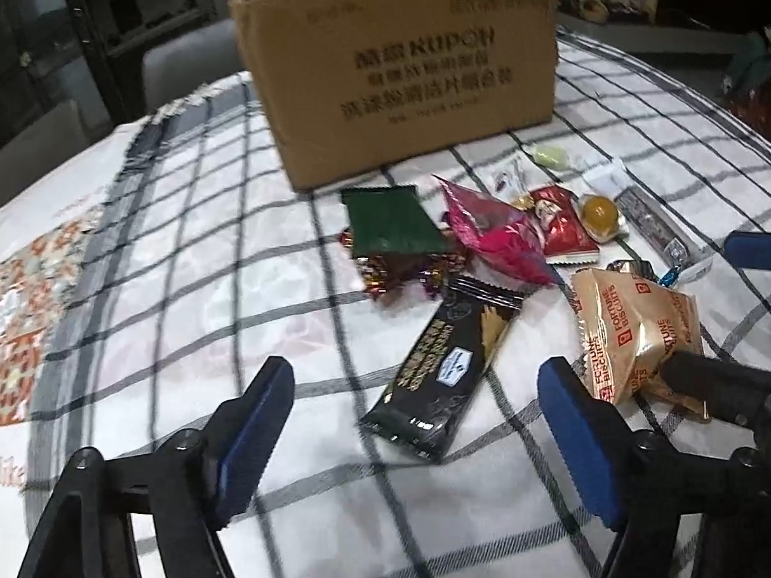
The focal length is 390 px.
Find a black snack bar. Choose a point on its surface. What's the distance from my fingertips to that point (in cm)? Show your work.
Where the fingertips would meet: at (413, 361), depth ≈ 13.1 cm
Black snack bar: at (450, 368), depth ≈ 16.8 cm
Forward = object depth - fingertip depth = 16.8 - 13.1 = 3.7 cm
Right of the fingertips ≈ 1.6 cm
Down from the fingertips ≈ 1.3 cm
Total distance = √(forward² + right² + down²) = √(3.7² + 1.6² + 1.3²) = 4.2 cm
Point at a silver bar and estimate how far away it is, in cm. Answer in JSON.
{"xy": [654, 224], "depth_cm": 20.4}
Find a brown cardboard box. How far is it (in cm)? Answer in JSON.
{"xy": [401, 63], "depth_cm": 23.9}
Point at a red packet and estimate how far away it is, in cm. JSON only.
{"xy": [561, 224], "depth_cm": 20.8}
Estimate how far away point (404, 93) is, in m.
0.26
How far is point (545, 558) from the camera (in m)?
0.11
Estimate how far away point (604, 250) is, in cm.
21.3
